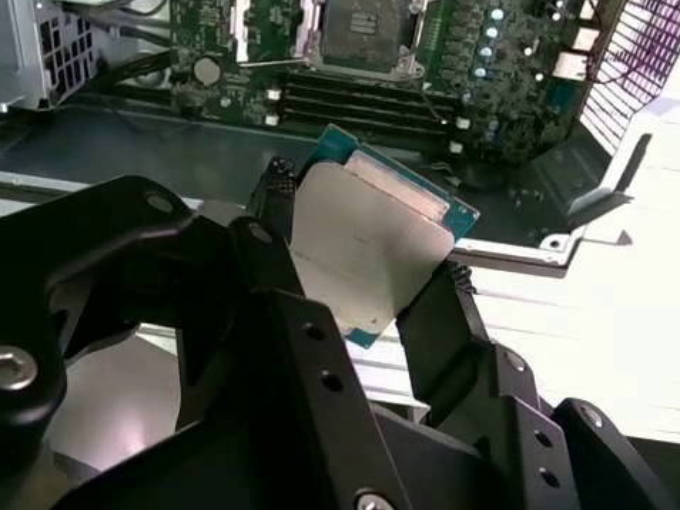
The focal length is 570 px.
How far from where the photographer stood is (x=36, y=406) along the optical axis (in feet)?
0.19

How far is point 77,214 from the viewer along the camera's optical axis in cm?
8.9

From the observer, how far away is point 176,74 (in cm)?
44.2

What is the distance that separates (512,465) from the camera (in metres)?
0.08

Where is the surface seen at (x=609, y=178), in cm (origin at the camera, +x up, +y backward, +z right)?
(4.4, -33.9, 15.8)

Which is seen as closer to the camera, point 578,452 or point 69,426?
point 578,452

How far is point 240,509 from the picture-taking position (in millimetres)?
63

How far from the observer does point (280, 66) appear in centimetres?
44.0

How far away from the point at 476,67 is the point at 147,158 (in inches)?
9.87

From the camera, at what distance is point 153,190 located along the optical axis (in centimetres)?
10.5

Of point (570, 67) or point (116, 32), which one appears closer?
point (570, 67)

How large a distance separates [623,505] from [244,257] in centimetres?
7.7

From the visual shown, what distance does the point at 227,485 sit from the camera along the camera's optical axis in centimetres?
6.5

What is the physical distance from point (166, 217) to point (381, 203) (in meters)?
0.06

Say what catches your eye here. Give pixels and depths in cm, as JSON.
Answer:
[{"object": "cpu", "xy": [372, 248], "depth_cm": 14.6}, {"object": "socket", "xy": [361, 13], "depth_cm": 41.6}]

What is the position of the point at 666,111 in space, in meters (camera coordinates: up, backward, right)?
(0.076, -0.308, 0.173)

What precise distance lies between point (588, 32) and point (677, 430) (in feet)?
1.72
